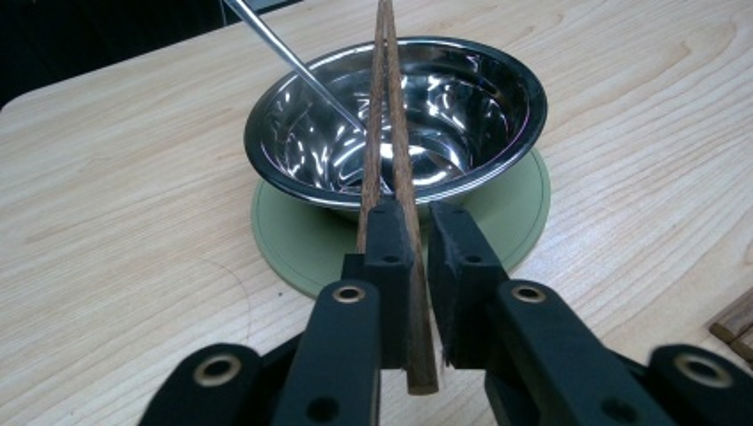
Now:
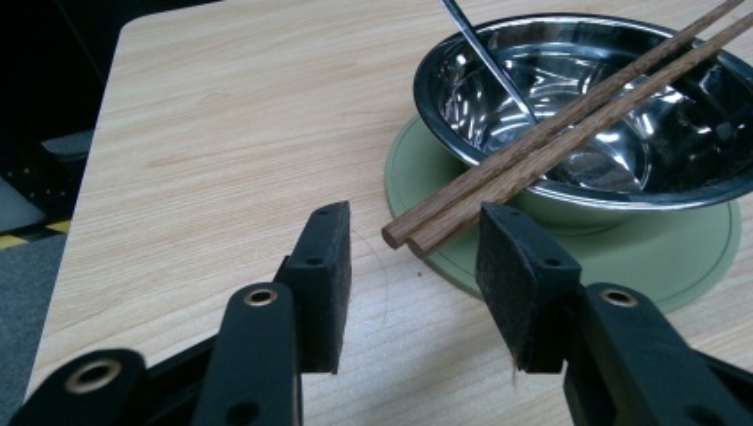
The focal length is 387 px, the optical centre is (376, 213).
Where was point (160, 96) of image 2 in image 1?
[41, 171]
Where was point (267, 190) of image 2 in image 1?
[143, 244]
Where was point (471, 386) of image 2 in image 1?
hidden
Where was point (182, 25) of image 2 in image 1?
[65, 97]
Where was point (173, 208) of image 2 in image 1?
[50, 279]
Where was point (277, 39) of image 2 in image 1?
[160, 97]
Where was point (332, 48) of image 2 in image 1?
[212, 97]
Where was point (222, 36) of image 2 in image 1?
[106, 101]
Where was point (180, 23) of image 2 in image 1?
[64, 95]
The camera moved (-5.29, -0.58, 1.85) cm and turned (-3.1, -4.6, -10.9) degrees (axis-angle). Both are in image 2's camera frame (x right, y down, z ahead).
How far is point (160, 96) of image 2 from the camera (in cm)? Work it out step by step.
Same point in image 1: (41, 171)
Lens distortion: small
Corrected for the turn = (41, 171) rotated by (3.1, 4.6, 10.9) degrees = (103, 96)
Parallax in x = 103 - 160 = -57 px
Pixels from centre = 103 - 376 = -273 px
Depth = (focal length · move right - pixels from centre · move ahead) / parallax = (387 · (-5.29) - (-273) · 1.85) / (-57) = (-2047.23 - (-505.05)) / (-57) = -1542.18 / (-57) = 27.1 cm
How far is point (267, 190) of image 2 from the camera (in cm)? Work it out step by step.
Same point in image 1: (143, 244)
Lens distortion: small
Corrected for the turn = (143, 244) rotated by (3.1, 4.6, 10.9) degrees = (184, 182)
Parallax in x = 184 - 267 = -83 px
Pixels from centre = 184 - 376 = -192 px
Depth = (focal length · move right - pixels from centre · move ahead) / parallax = (387 · (-5.29) - (-192) · 1.85) / (-83) = (-2047.23 - (-355.2)) / (-83) = -1692.03 / (-83) = 20.4 cm
